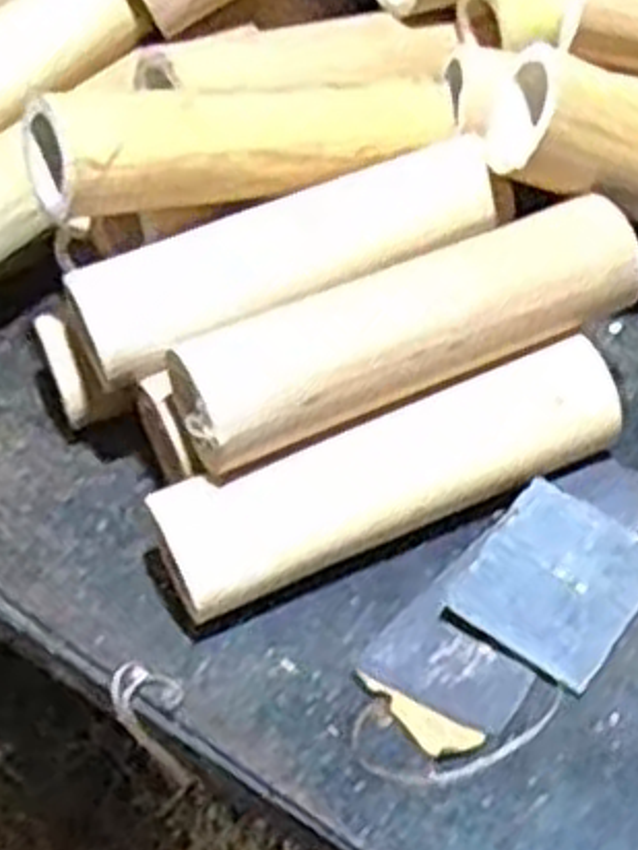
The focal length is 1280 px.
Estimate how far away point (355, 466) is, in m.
0.466
